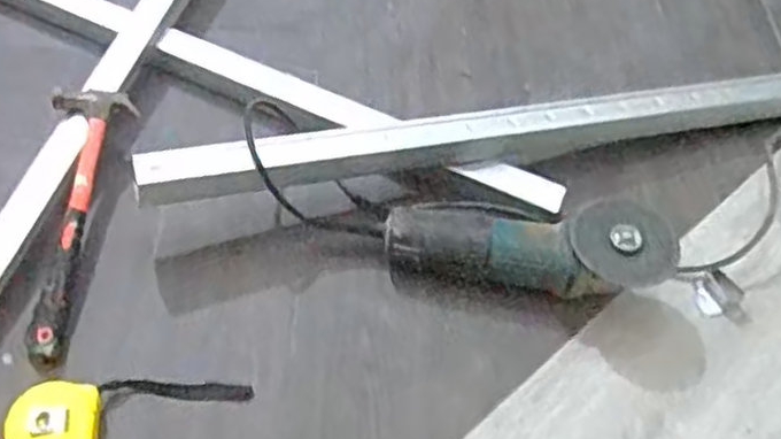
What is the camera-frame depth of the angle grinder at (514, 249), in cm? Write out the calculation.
Edge pixels: (386, 254), (678, 247)
Real span parallel to the image plane ≈ 28.9 cm
Span in the image = √((678 − 386)² + (254 − 247)²) = 292 px
Focal length ≈ 840 px
Depth = focal length × real span ÷ span in the image = 840 × 28.9 ÷ 292 = 83.1 cm
